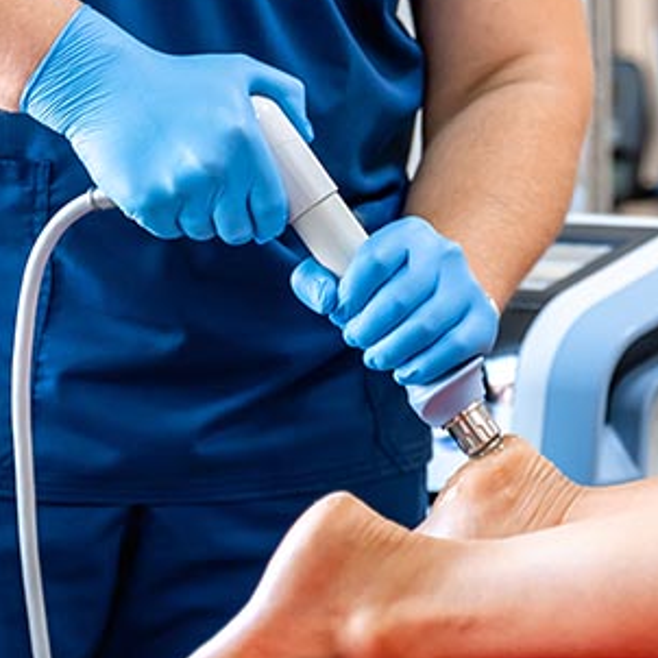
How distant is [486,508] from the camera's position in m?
1.19

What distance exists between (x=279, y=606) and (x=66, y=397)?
1.14 ft

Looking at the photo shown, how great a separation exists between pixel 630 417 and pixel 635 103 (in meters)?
1.80

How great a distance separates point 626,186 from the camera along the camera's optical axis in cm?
360

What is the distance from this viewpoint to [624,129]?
3.46m

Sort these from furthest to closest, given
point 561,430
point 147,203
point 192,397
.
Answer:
point 561,430 → point 192,397 → point 147,203

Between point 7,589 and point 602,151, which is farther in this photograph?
point 602,151

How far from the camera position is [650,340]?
176 cm

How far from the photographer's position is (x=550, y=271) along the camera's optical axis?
184 cm

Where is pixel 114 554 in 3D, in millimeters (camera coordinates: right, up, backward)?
(-138, -145, -1349)

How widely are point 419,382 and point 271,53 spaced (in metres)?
0.29

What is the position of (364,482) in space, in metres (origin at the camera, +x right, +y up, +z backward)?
(0.02, -0.11, -1.45)

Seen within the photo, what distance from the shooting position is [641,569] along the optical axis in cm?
103

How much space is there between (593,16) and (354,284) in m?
1.28

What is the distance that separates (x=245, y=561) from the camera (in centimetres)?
138

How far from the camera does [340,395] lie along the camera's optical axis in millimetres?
1419

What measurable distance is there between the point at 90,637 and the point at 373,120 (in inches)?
15.6

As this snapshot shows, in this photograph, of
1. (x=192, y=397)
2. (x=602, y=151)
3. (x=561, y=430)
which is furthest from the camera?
(x=602, y=151)

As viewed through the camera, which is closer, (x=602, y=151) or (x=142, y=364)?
(x=142, y=364)

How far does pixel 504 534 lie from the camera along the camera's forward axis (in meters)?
1.18

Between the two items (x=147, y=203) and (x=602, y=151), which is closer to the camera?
(x=147, y=203)

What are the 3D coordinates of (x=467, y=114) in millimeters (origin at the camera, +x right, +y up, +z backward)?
(100, 156, -1518)

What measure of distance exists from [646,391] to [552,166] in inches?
11.3
